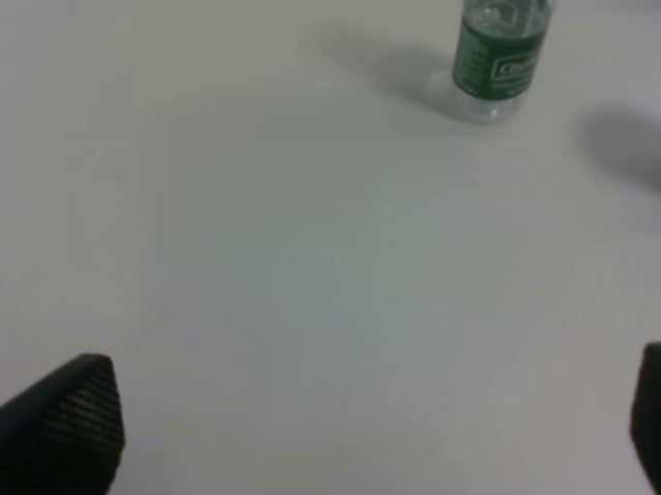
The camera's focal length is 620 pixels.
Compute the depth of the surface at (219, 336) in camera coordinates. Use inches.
14.2 inches.
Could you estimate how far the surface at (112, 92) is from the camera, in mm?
497 millimeters.
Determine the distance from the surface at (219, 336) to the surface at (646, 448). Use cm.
27.3 centimeters.
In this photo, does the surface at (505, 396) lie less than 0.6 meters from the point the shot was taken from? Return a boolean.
True
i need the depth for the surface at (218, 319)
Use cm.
36.8 centimeters.
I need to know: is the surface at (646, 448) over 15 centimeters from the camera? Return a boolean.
False
